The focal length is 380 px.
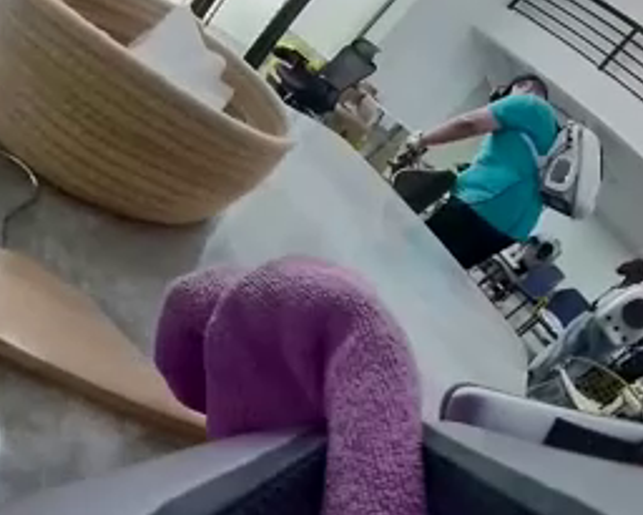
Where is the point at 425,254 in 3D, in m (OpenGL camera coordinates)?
(0.180, 0.004, -0.640)

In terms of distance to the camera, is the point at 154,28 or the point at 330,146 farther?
the point at 330,146

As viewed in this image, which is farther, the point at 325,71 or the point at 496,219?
the point at 325,71

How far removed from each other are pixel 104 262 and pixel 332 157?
0.556 metres

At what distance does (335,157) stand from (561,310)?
3.813 meters

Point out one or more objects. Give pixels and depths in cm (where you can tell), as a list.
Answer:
- woven basket [101, 96]: 16.3 cm
- cloth [282, 345]

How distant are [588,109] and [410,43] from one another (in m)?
2.202

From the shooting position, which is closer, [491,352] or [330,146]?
[491,352]

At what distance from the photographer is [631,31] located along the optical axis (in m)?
3.169

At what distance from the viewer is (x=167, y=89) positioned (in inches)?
6.53

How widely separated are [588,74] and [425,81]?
2.050 m

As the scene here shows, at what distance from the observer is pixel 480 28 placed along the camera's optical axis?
419.8 cm

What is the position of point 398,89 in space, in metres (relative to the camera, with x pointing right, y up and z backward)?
(0.942, 2.135, -4.457)

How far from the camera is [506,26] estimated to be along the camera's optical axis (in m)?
4.002

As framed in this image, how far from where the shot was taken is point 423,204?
1.760 m

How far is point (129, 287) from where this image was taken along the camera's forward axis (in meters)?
0.196

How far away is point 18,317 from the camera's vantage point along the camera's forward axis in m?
0.135

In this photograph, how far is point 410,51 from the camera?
4.069 meters
